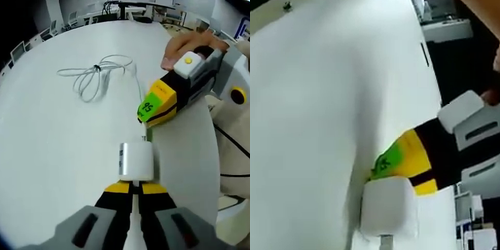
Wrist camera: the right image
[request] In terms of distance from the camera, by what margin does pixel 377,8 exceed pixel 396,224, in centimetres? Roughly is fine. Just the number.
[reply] 23
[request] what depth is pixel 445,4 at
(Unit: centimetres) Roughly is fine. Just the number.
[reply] 460
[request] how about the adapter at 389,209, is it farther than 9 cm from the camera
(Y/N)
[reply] Y
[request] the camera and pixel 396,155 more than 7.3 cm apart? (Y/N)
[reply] Y
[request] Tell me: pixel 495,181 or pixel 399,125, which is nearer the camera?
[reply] pixel 399,125
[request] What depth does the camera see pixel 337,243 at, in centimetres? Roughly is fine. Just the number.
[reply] 12
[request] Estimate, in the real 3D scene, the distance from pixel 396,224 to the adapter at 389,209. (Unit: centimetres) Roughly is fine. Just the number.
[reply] 1
